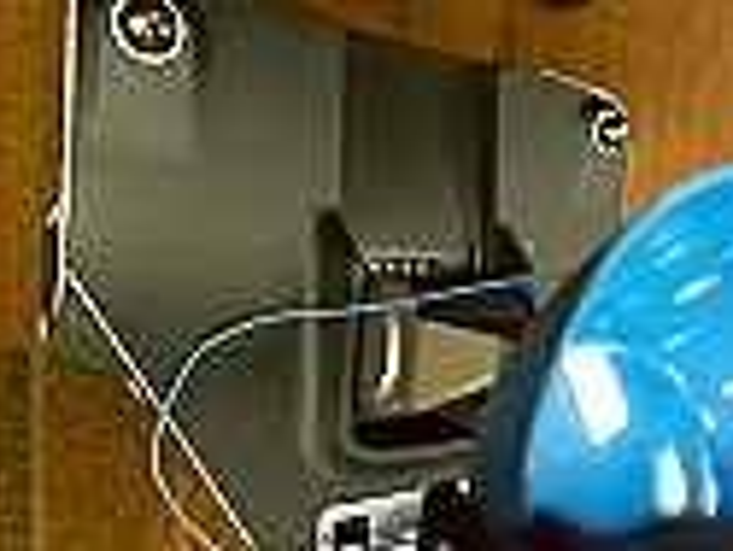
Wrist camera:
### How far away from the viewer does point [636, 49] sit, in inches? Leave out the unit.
43.0

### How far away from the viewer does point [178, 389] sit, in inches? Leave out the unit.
17.0

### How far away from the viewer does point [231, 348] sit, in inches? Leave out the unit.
17.6

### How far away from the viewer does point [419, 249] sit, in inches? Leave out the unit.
22.1

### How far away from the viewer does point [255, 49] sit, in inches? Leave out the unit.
18.5

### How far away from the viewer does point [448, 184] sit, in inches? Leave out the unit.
23.6

